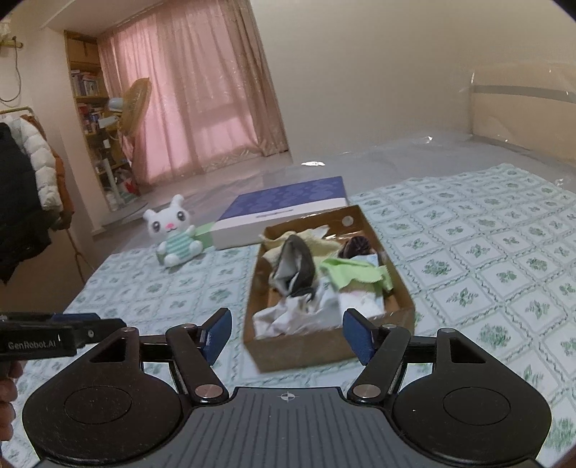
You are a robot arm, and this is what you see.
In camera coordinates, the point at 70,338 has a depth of 0.127 m.
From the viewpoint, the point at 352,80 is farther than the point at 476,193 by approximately 0.622 m.
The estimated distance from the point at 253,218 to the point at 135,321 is 0.382 m.
